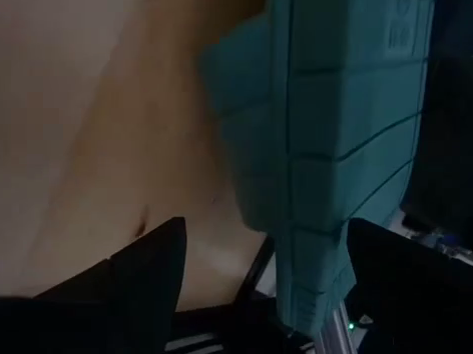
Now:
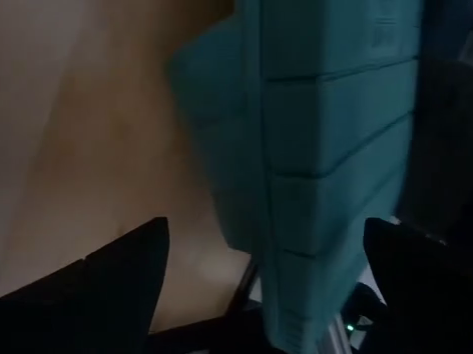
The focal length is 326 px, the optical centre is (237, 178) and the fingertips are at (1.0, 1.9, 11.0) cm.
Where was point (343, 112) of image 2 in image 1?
[360, 108]
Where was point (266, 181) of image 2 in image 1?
[287, 162]
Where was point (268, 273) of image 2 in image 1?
[282, 250]
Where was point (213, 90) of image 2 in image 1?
[242, 84]
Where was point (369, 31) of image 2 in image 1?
[386, 31]
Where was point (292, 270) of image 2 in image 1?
[306, 247]
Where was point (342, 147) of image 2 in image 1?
[357, 137]
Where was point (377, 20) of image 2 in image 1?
[394, 21]
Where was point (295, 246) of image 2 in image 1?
[311, 223]
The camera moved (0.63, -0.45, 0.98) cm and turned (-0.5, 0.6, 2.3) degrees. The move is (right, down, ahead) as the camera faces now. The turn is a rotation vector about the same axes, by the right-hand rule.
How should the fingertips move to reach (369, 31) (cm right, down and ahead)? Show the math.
Same point in image 1: (386, 31)
Lens distortion: small
Without the rotation = (386, 31) rotated by (0.5, -0.6, -2.3) degrees = (376, 22)
Parallax in y = 22 - 31 = -9 px, too small to triangulate
Depth by eye ≈ 9.6 cm
Right of the camera = (x - centre x) * depth / focal length = (369 - 237) * 9.6 / 326 = 3.9 cm
Down from the camera = (y - centre y) * depth / focal length = (31 - 178) * 9.6 / 326 = -4.3 cm
From the fingertips = (right, down, depth) - fingertips = (3.9, -4.3, 9.6) - (1.0, 1.9, 11.0) = (2.9, -6.2, -1.4) cm
Would the fingertips close on that exact spot? no
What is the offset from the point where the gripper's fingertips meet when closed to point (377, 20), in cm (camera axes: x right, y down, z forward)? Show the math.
Same point in image 1: (394, 21)
Lens distortion: small
Without the rotation = (394, 21) rotated by (0.5, -0.6, -2.3) degrees = (384, 12)
Parallax in y = 12 - 20 = -8 px, too small to triangulate
Depth by eye ≈ 10.0 cm
Right of the camera = (x - centre x) * depth / focal length = (377 - 237) * 10.0 / 326 = 4.3 cm
Down from the camera = (y - centre y) * depth / focal length = (20 - 178) * 10.0 / 326 = -4.8 cm
From the fingertips = (right, down, depth) - fingertips = (4.3, -4.8, 10.0) - (1.0, 1.9, 11.0) = (3.3, -6.7, -1.0) cm
Would the fingertips close on that exact spot? no
